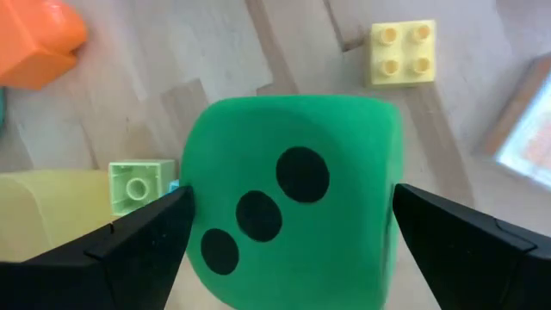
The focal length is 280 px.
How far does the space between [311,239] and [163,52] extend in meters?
0.148

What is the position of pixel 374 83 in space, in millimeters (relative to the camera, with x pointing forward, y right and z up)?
(147, 53, 37)

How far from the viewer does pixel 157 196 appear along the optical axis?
6.44 inches

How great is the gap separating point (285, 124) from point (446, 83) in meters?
0.123

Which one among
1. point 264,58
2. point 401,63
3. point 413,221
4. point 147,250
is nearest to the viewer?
point 147,250

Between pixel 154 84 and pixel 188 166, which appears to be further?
pixel 154 84

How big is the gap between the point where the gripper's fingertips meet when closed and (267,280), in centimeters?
3.1

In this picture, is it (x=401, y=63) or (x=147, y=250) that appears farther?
(x=401, y=63)

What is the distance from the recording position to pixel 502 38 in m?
0.155

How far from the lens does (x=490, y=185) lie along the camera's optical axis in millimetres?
164

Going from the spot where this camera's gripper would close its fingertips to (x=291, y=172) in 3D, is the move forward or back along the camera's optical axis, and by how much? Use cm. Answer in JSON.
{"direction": "back", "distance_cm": 2.0}

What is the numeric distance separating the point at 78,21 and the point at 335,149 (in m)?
0.182

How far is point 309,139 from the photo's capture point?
87mm

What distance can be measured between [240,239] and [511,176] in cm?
16.6

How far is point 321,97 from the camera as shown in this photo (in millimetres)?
89

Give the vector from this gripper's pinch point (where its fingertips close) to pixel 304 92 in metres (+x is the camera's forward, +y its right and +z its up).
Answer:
(0.059, 0.008, 0.055)

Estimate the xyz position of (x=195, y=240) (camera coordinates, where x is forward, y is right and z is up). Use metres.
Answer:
(0.102, -0.029, -0.032)

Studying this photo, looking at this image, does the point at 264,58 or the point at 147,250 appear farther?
the point at 264,58

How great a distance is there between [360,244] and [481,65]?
0.463 feet

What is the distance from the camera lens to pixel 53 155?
18.8cm

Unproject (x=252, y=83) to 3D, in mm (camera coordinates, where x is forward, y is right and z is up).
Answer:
(171, -13, 43)

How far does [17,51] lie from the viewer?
152 mm

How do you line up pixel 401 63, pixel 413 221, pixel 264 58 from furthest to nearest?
pixel 264 58 → pixel 401 63 → pixel 413 221

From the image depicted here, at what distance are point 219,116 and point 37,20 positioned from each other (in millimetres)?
140

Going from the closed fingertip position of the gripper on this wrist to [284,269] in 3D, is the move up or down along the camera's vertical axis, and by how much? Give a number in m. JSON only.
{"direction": "down", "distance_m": 0.019}

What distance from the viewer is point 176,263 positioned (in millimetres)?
90

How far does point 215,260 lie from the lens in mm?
100
